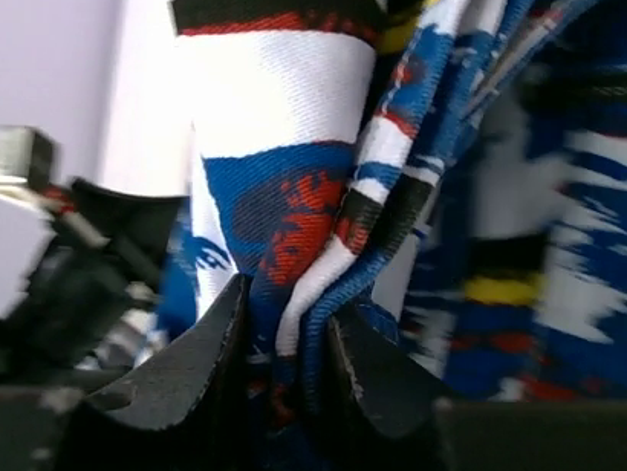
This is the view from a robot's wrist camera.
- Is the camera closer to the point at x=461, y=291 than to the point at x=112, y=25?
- Yes
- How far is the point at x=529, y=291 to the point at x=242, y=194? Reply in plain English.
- The straight-line distance between the point at x=529, y=291 and the point at x=242, y=194 is 117 mm.
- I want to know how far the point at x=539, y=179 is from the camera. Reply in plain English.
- The estimated depth of the point at x=539, y=179 from the camera is 204 mm.
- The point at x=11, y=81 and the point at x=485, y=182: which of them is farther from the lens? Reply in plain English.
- In this photo, of the point at x=11, y=81 and the point at x=485, y=182, the more distant one is the point at x=11, y=81.
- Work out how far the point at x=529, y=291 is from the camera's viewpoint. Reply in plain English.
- The distance between the camera and the point at x=529, y=291 comes out to 200 mm.
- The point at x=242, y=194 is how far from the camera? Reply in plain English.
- The point at x=242, y=194 appears at a camera distance of 126 mm.
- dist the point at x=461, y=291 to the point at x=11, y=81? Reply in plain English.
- Taking depth into account, the point at x=461, y=291 and the point at x=11, y=81 are 744 mm apart.
